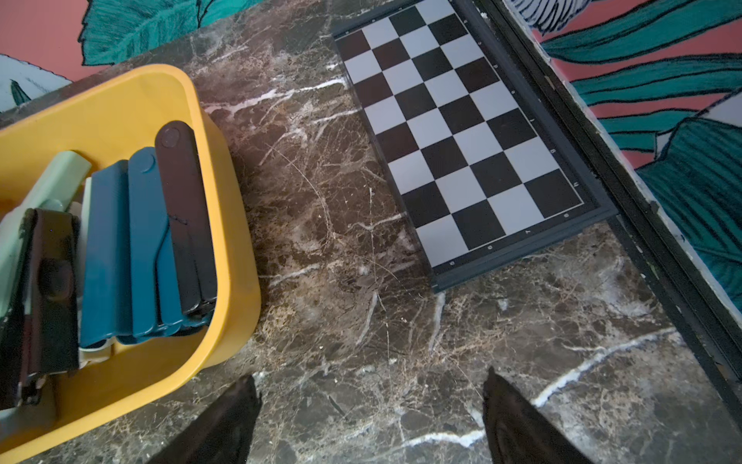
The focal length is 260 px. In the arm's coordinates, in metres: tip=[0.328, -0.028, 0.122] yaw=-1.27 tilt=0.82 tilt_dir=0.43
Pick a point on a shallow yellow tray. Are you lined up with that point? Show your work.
Shallow yellow tray: pixel (109, 121)
Going straight down, the gripper lands at: (388, 362)
Error right in the picture ≈ -0.252 m
Error up in the picture ≈ 0.192 m
Picture right, in the arm's axes = (cos(yaw), sin(yaw)) = (cos(-1.27), sin(-1.27)) = (0.296, -0.955)
Picture up, in the arm's axes = (-sin(yaw), cos(yaw)) = (0.955, 0.296)
Move = error right × picture right + error up × picture up = -0.252 × (0.296, -0.955) + 0.192 × (0.955, 0.296) = (0.109, 0.297) m
New position = tip + move = (0.328, -0.028) + (0.109, 0.297) = (0.437, 0.269) m
Length of the move = √(0.109² + 0.297²) = 0.316 m
Lined up (within 0.02 m)? 0.316 ≥ 0.02, so no
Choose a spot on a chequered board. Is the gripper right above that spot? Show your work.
Chequered board: pixel (485, 187)
Going straight down, the gripper lands at: (388, 362)
Error right in the picture ≈ 0.076 m
Error up in the picture ≈ 0.114 m
Picture right, in the arm's axes = (cos(yaw), sin(yaw)) = (cos(-1.27), sin(-1.27)) = (0.296, -0.955)
Picture up, in the arm's axes = (-sin(yaw), cos(yaw)) = (0.955, 0.296)
Move = error right × picture right + error up × picture up = 0.076 × (0.296, -0.955) + 0.114 × (0.955, 0.296) = (0.131, -0.039) m
New position = tip + move = (0.328, -0.028) + (0.131, -0.039) = (0.459, -0.067) m
Length of the move = √(0.131² + (-0.039)²) = 0.137 m
Lined up (within 0.02 m)? 0.137 ≥ 0.02, so no
